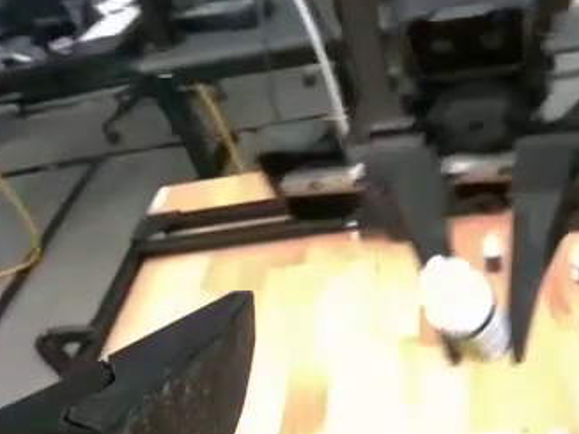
how far is the small bottle at pixel [466, 317] away from the gripper tips
[A] 70 millimeters
[B] 135 millimeters

A

